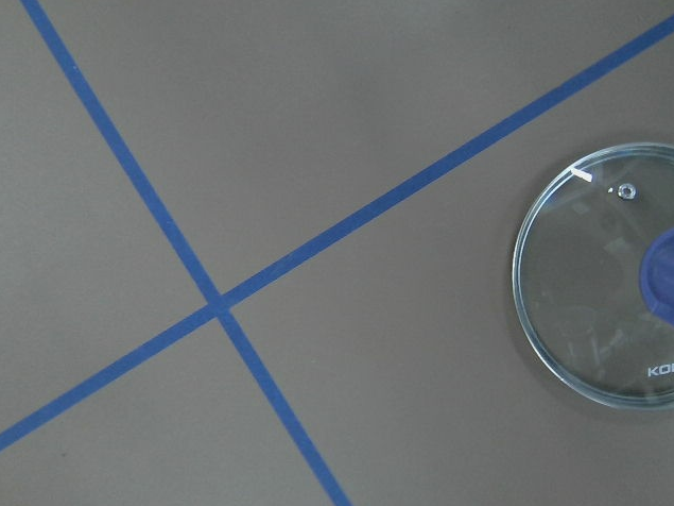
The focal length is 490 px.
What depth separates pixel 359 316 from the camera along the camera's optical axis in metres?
0.328

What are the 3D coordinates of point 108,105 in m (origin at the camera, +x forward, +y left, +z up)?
(0.328, 0.152, 0.098)

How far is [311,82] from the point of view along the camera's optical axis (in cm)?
32.9

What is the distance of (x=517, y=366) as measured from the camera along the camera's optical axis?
328mm

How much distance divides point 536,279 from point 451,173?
0.295 ft

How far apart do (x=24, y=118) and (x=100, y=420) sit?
0.680 ft

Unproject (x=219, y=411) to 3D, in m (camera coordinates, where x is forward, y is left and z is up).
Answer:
(0.327, 0.078, -0.105)

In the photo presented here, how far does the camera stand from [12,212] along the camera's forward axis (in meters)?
0.327

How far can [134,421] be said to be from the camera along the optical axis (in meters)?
0.327

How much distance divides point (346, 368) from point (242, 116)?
18.1 cm

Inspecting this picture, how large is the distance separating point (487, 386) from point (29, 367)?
0.305 metres

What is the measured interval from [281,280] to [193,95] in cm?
13.6

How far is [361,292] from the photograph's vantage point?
1.076 feet

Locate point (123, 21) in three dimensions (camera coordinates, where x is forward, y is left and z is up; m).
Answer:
(0.329, 0.142, 0.154)

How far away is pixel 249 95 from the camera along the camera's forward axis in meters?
0.329

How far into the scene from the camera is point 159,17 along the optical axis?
32.9 cm

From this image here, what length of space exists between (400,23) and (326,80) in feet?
0.205

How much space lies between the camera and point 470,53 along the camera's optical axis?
1.083 feet
